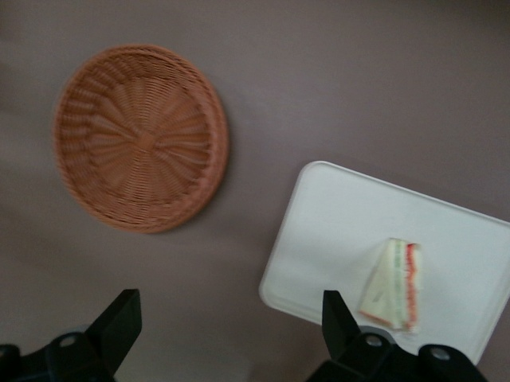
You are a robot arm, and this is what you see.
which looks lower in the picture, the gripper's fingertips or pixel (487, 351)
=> In the picture, pixel (487, 351) appears lower than the gripper's fingertips.
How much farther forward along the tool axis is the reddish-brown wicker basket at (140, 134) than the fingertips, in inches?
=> Approx. 15 in.
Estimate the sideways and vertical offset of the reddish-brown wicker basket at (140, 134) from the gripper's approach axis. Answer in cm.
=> The gripper should go 19 cm to the left and 9 cm up.
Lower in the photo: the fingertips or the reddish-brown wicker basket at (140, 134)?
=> In the photo, the fingertips appear lower than the reddish-brown wicker basket at (140, 134).
